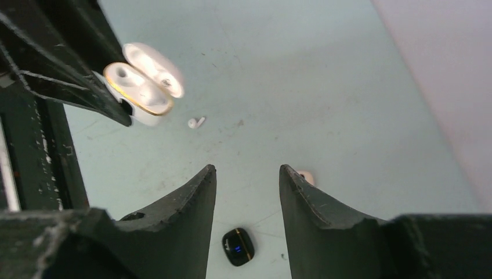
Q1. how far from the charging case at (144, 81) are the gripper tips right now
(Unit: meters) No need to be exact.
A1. 0.10 m in a straight line.

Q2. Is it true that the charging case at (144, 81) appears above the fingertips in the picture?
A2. Yes.

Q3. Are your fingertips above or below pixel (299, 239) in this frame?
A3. The fingertips appear above pixel (299, 239) in the frame.

